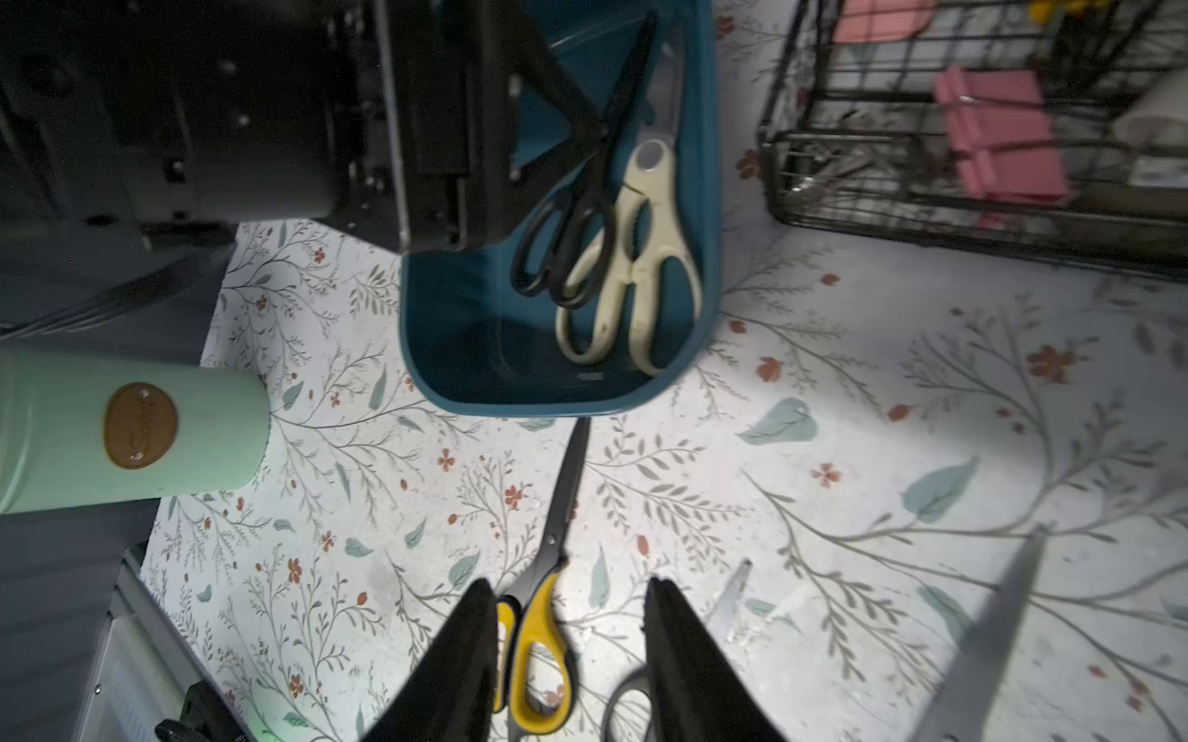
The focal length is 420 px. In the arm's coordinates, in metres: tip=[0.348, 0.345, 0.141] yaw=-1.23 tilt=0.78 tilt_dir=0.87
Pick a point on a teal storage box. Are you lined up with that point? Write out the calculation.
Teal storage box: pixel (515, 360)
Spot straight below the gripper: (693, 520)
Error right in the image ≈ -0.105 m
Error up in the image ≈ 0.084 m
Image right, in the arm's axes = (cos(yaw), sin(yaw)) = (cos(-1.23), sin(-1.23)) = (0.334, -0.942)
Image up, in the arm's axes = (-sin(yaw), cos(yaw)) = (0.942, 0.334)
Move = error right × image right + error up × image up = -0.105 × (0.334, -0.942) + 0.084 × (0.942, 0.334) = (0.044, 0.127) m
Goal = tip + move = (0.348, 0.345) + (0.044, 0.127) = (0.392, 0.472) m
Distance to move = √(0.044² + 0.127²) = 0.134 m
Lined up (within 0.02 m)? 0.134 ≥ 0.02, so no
